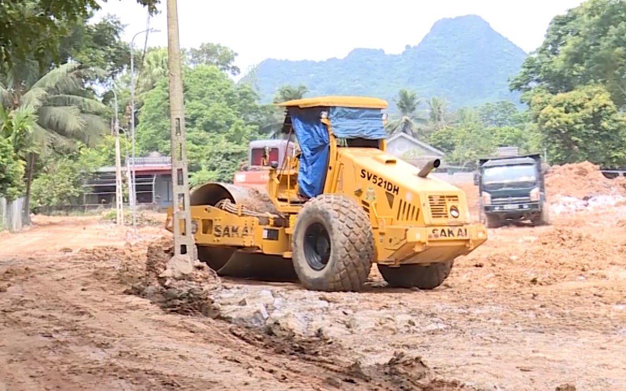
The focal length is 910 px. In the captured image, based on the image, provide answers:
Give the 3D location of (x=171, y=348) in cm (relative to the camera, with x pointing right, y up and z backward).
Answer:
(-117, -128, -753)

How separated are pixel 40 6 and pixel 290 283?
18.5 ft

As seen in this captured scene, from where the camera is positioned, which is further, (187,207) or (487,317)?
(187,207)

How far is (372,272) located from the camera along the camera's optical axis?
14.8m

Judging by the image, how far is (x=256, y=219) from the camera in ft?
42.8

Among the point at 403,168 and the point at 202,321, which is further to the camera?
the point at 403,168

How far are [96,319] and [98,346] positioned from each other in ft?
5.15

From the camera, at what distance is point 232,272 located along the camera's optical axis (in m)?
14.3

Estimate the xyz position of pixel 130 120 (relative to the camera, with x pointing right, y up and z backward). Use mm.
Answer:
(-7472, 3091, -37004)

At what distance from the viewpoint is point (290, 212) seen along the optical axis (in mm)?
13207

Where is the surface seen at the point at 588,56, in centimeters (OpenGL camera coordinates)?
(1319, 667, -4481)

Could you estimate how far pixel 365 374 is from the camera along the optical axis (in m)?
6.63

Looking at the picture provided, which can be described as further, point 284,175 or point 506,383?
point 284,175

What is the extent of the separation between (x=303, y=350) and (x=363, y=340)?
756mm

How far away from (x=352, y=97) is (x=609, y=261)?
18.3 feet

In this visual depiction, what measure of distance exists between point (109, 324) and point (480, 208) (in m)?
19.2

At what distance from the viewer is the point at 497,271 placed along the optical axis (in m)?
14.6

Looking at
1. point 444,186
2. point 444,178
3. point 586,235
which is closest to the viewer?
point 444,186

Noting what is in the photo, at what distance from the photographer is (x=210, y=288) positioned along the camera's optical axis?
11723 mm

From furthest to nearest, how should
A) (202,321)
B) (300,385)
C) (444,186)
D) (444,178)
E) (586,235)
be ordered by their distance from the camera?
(444,178) → (586,235) → (444,186) → (202,321) → (300,385)

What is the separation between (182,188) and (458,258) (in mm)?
6057

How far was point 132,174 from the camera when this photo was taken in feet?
113

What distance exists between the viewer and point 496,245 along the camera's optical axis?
66.3 ft
